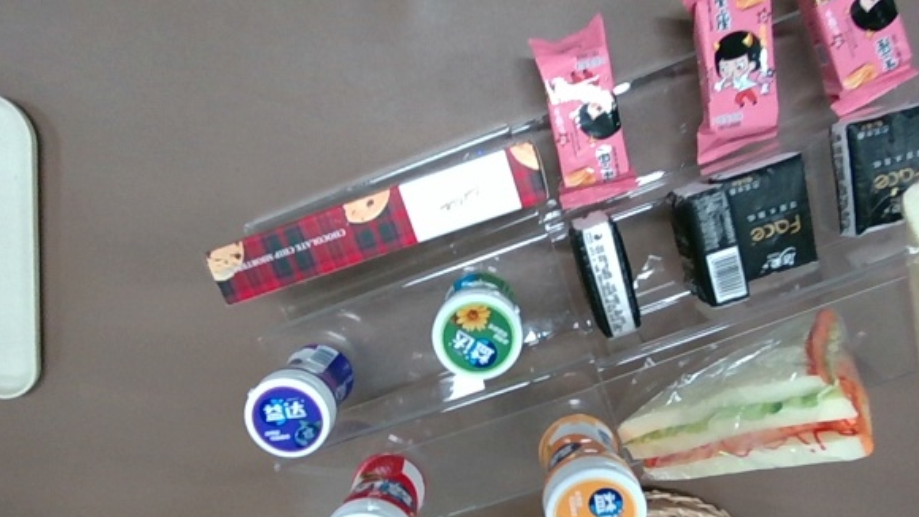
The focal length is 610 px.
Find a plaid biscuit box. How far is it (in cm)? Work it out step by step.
Position in the image: (501, 183)
Edge pixels: (214, 277), (541, 169)
Span in pixels = √((541 - 214)² + (277 - 169)²) = 344 px
Actual span ≈ 23.4 cm
Distance = focal length × actual span / span in pixels = 610 × 23.4 / 344 = 41.5 cm
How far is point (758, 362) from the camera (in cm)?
32.6
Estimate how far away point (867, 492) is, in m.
0.57
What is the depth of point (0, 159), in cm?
50.7
